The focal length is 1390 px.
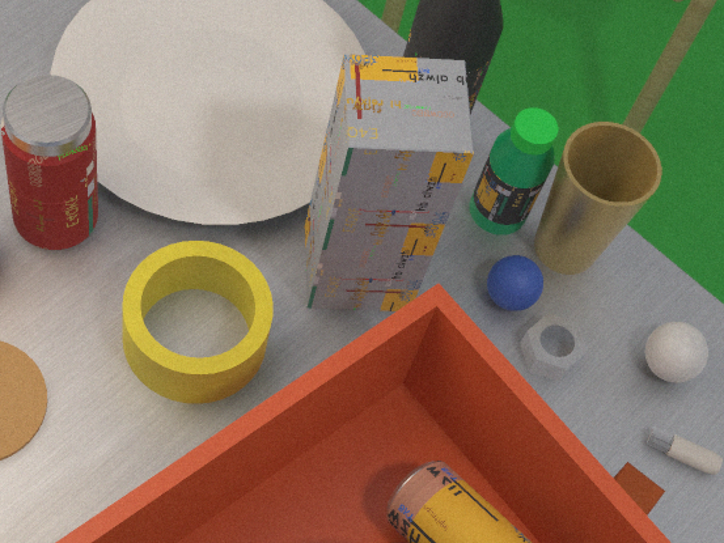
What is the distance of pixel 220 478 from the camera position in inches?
32.66

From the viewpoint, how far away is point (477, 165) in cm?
106.0

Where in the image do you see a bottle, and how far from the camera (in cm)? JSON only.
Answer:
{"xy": [515, 173], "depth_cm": 96.5}

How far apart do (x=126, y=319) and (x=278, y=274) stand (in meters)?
0.13

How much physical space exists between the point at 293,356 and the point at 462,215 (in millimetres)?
176

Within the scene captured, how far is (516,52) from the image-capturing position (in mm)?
2188

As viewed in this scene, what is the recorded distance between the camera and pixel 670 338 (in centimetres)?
96.6

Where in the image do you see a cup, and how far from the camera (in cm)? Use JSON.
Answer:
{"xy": [609, 177], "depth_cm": 99.3}

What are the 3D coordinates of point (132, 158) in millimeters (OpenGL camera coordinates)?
(-167, 82, -1007)

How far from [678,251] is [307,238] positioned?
3.851 ft

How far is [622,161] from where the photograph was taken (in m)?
0.98

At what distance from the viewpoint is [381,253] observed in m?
0.91

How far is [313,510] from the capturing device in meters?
0.90

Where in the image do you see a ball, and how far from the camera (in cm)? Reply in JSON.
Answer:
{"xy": [515, 283], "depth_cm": 97.2}

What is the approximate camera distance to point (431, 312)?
2.822ft

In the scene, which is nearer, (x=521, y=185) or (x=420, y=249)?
(x=420, y=249)

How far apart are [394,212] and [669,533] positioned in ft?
0.95

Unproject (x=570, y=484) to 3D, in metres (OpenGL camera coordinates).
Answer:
(0.125, -0.129, -0.841)
